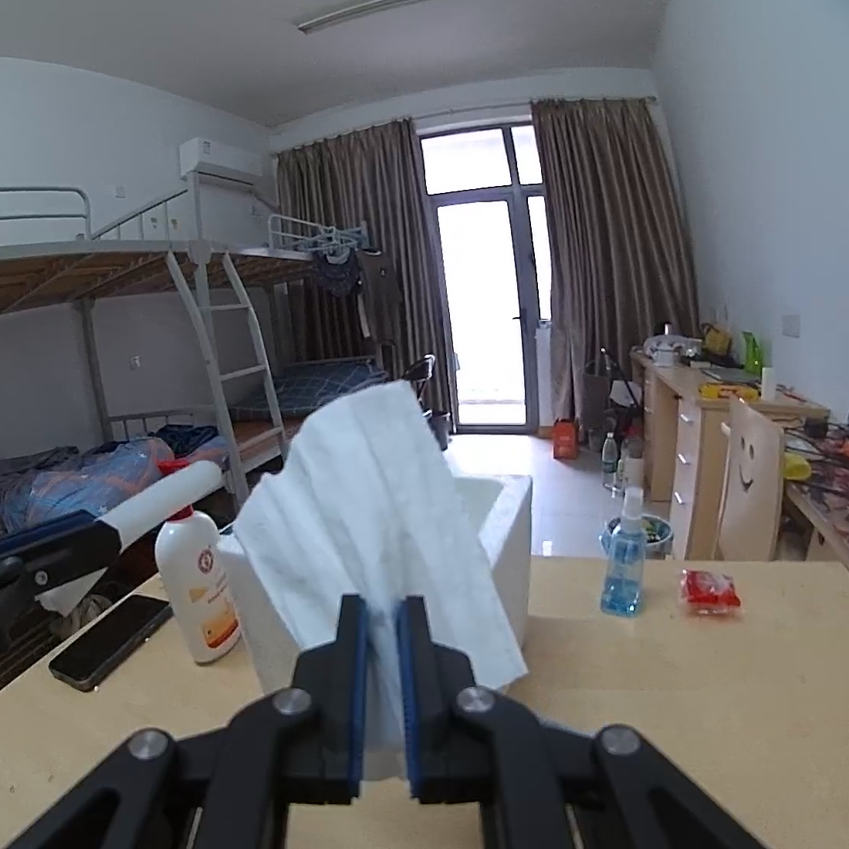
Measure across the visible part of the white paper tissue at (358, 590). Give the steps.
Real size ≈ 6.8 cm
Opposite edges: (286, 629), (478, 528)
Size in the image = sqrt((478 - 286)^2 + (629 - 528)^2) = 217 px
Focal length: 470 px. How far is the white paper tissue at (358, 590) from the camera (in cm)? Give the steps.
Distance from the camera = focal length * real size / size in the image = 470 * 6.8 / 217 = 14.7 cm
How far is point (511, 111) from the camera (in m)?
2.79
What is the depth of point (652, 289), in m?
2.90
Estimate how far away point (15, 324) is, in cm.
183.0
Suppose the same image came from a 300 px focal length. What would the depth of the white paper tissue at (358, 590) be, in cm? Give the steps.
Distance from the camera = focal length * real size / size in the image = 300 * 6.8 / 217 = 9.4 cm
